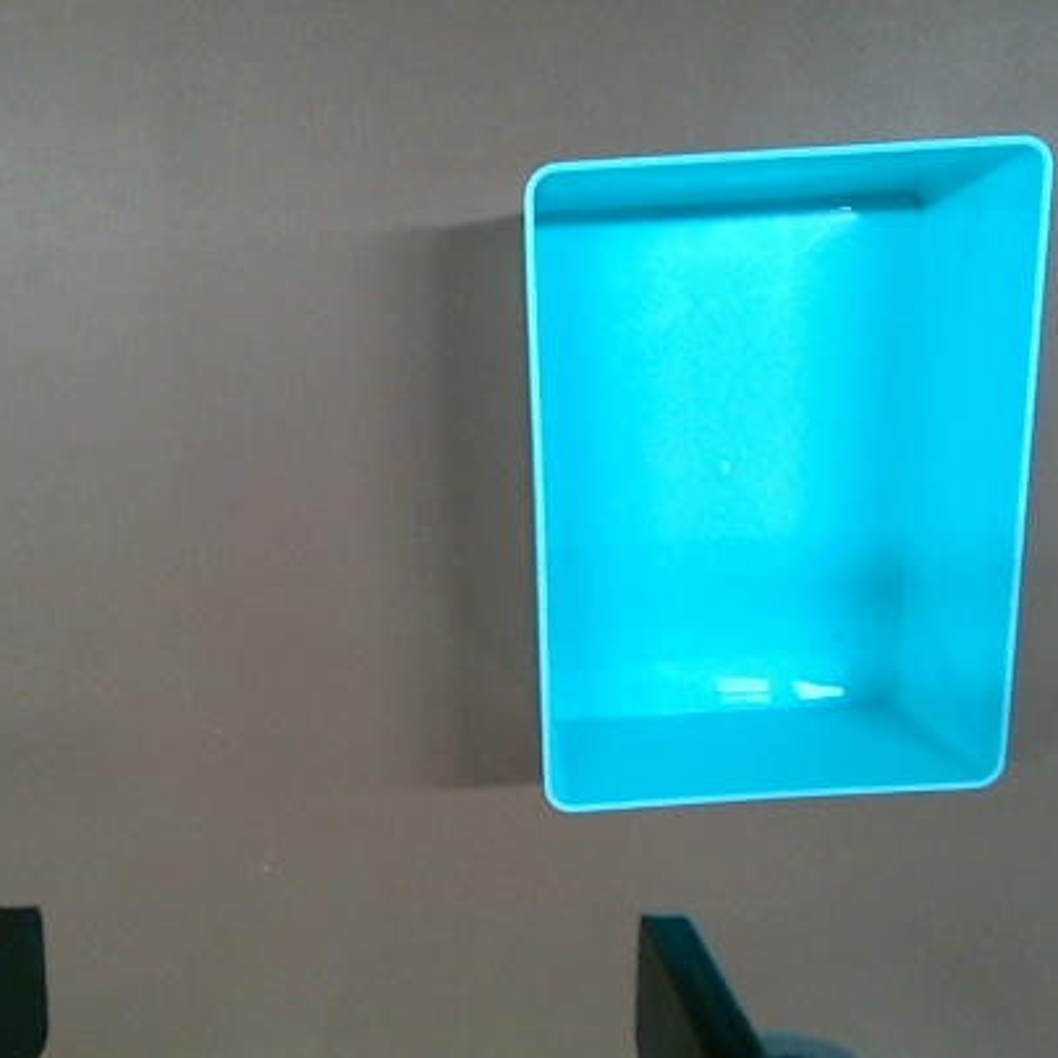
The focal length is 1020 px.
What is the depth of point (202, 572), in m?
0.603
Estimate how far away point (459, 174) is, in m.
0.554
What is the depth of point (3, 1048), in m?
0.135
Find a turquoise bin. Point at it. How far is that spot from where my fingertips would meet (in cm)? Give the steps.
Where the fingertips would meet: pixel (350, 938), depth ≈ 16.4 cm
Turquoise bin: pixel (766, 755), depth ≈ 57.0 cm
Ahead = object depth - fingertip depth = 57.0 - 16.4 = 40.6 cm
Right of the fingertips ≈ 20.7 cm
Down from the fingertips ≈ 4.5 cm
Straight-line distance = sqrt(ahead^2 + right^2 + down^2) = sqrt(40.6^2 + 20.7^2 + 4.5^2) = 45.8 cm
